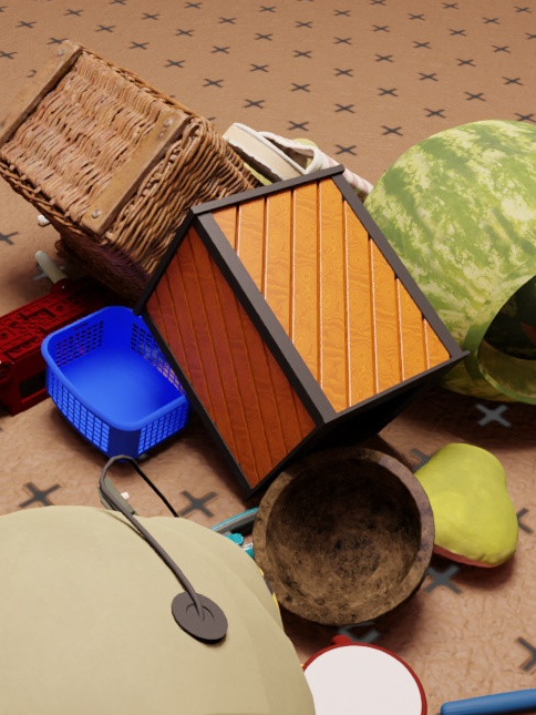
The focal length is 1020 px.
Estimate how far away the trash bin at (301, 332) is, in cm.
75.3
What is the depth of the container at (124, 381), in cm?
80.4
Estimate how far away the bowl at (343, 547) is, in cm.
68.7
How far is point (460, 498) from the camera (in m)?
0.71
